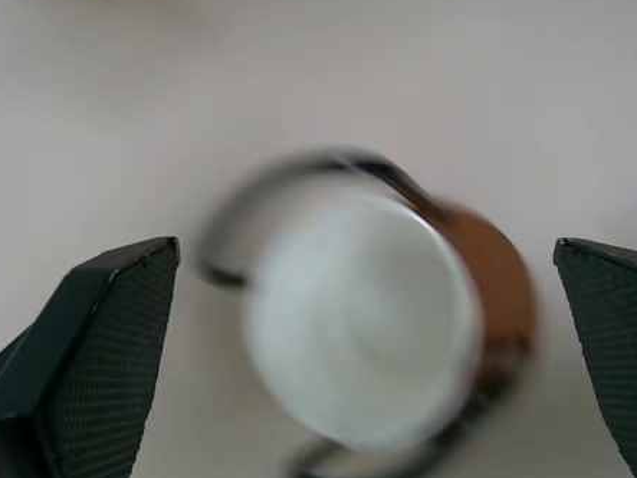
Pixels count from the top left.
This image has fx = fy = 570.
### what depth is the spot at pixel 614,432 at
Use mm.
Maybe 87 mm.

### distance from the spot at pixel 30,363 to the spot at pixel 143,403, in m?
Best guess: 0.026 m.

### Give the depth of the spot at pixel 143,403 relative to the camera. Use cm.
It's roughly 8.4 cm from the lens.

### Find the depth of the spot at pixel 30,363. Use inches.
I'd estimate 2.4 in.

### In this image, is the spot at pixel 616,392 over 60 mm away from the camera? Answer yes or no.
Yes.

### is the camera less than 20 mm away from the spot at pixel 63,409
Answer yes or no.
No.

